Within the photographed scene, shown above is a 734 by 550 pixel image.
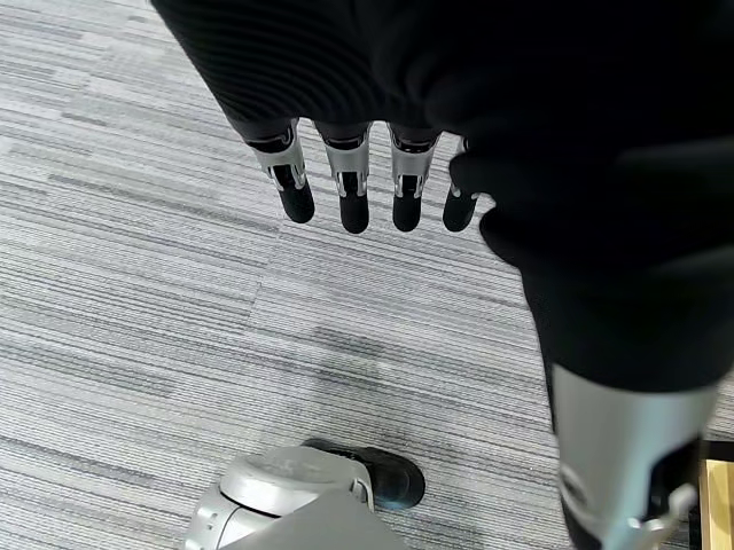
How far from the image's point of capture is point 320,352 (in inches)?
22.00

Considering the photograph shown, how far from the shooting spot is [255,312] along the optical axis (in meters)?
0.57

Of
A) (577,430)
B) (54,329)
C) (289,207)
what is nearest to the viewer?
(577,430)

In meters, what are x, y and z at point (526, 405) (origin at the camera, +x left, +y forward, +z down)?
(-0.235, 0.557, 0.170)

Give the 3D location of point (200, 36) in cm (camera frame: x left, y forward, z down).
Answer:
(3.3, 6.7, -4.9)

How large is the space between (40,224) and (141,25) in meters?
0.47

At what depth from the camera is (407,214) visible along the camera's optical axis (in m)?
0.19

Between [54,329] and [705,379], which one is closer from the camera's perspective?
[705,379]

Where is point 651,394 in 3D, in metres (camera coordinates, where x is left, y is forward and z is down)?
(-0.049, 0.064, 0.018)

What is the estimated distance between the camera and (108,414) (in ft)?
1.67

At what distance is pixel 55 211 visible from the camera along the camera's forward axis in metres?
0.59

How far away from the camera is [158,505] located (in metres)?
0.48

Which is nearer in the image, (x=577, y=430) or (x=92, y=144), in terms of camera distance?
(x=577, y=430)

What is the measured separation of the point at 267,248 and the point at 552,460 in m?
0.55

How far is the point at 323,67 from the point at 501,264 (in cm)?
60.1

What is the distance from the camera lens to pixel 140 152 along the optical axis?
2.101 ft

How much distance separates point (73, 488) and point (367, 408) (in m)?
0.41

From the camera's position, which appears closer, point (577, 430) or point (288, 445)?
point (577, 430)

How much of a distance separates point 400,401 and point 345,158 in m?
0.46

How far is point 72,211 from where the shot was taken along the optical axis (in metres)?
0.60

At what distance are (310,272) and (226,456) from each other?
298mm

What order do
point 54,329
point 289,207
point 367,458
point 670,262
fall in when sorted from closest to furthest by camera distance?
1. point 670,262
2. point 289,207
3. point 367,458
4. point 54,329

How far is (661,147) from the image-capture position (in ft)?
0.16
